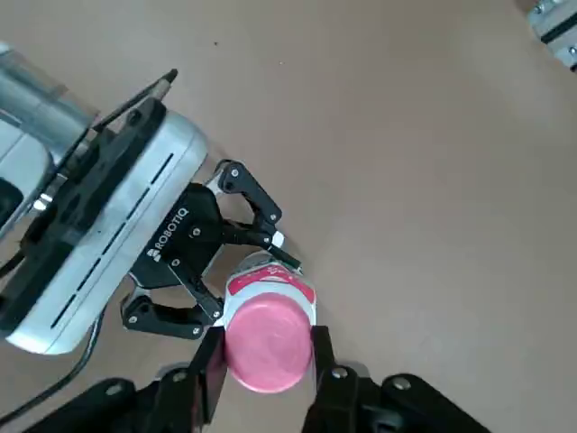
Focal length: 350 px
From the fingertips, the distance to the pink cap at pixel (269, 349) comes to 1.3 cm.
